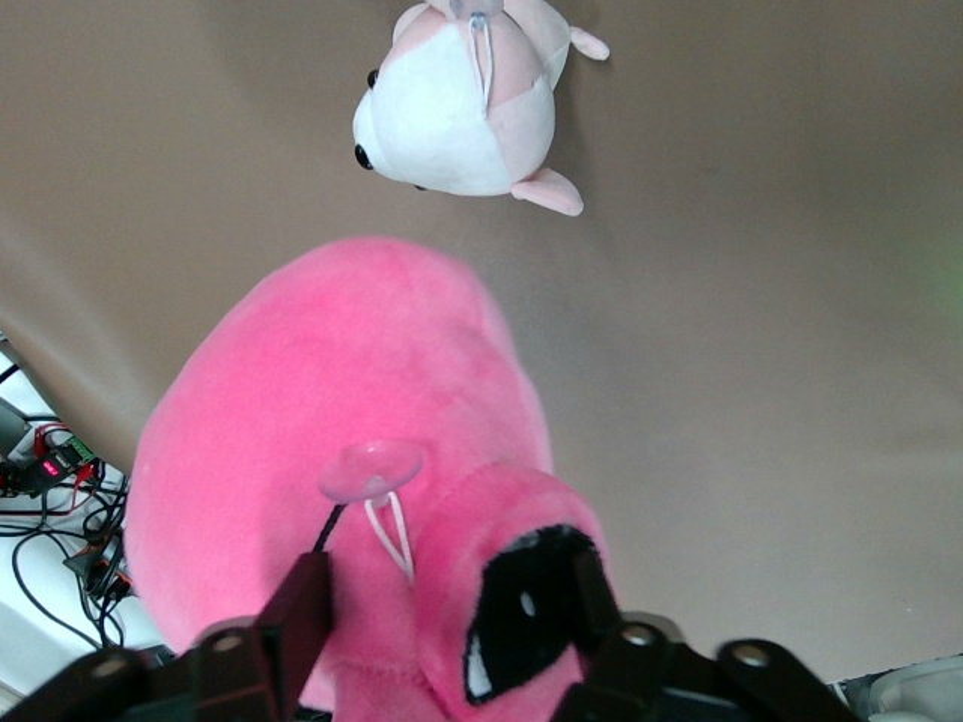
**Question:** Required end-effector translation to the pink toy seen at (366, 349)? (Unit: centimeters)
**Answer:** left 2.5; up 6.2; forward 1.9

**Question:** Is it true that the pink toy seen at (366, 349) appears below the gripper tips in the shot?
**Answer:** no

